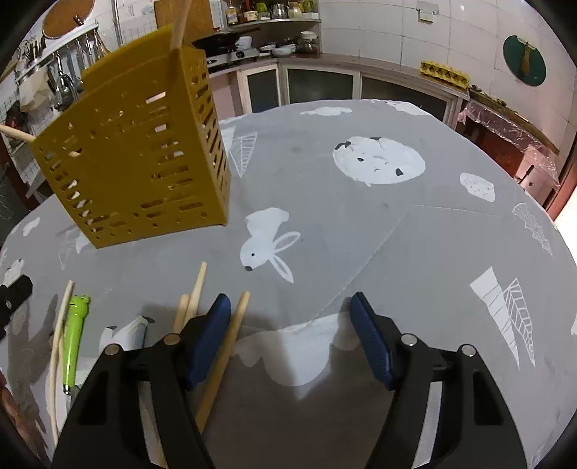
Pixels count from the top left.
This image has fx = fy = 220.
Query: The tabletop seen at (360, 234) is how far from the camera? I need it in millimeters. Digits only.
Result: 153
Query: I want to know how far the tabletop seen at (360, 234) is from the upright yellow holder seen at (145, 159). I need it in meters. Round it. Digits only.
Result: 0.16
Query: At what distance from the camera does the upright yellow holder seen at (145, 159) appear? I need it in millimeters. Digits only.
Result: 116
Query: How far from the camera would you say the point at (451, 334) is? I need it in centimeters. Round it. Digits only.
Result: 10
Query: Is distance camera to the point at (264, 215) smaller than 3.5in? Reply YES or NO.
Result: NO
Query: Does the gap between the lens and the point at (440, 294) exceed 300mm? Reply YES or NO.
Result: NO
